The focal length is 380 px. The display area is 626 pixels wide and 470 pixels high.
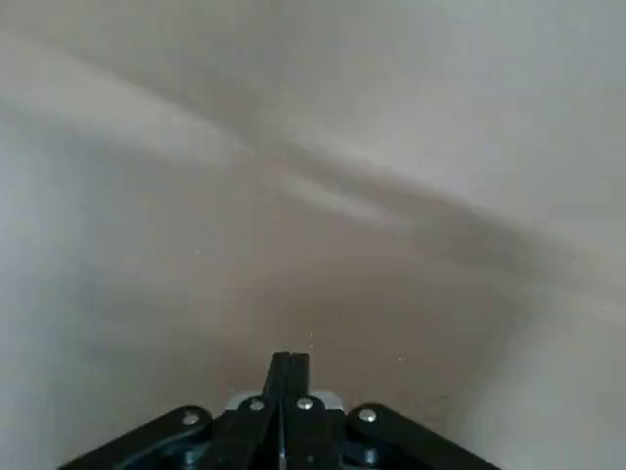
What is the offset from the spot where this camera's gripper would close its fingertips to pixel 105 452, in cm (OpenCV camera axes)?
(-4.1, -0.3, -6.6)

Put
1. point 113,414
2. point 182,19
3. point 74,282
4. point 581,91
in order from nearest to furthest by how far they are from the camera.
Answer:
1. point 182,19
2. point 581,91
3. point 74,282
4. point 113,414

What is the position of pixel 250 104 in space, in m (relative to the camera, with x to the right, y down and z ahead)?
(-0.032, -0.067, 0.193)

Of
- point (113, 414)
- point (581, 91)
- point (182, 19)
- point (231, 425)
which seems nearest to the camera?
point (231, 425)

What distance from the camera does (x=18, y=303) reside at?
0.750ft

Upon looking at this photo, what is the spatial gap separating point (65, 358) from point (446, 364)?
260 mm

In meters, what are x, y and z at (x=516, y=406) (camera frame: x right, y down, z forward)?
(0.157, 0.132, 0.292)

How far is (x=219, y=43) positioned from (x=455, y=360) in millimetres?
249

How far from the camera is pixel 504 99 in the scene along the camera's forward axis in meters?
0.200

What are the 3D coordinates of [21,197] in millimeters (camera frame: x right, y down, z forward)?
(-159, -21, 203)

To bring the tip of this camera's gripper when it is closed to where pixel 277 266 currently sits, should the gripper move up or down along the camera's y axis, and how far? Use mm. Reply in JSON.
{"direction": "up", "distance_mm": 36}

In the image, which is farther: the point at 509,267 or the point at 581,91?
the point at 509,267

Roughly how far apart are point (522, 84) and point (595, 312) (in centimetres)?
17.0

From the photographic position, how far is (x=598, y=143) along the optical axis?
0.699ft

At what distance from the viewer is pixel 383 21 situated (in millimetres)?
182

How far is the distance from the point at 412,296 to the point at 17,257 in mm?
238

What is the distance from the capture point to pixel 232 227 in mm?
218

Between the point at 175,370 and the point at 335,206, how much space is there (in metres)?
0.157

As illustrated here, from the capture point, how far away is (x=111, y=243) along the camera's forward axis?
0.712 feet

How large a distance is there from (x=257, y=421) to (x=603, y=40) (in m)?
0.239

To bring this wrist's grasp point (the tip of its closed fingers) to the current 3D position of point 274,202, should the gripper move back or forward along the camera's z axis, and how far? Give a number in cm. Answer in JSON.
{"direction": "forward", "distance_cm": 5.8}

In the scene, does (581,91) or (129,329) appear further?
(129,329)

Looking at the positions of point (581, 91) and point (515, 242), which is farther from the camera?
point (515, 242)

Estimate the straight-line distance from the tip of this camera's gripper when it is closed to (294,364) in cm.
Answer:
1.8

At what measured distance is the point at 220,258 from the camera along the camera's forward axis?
0.225 m

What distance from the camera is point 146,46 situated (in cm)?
17.9

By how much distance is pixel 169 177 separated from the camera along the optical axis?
0.205m
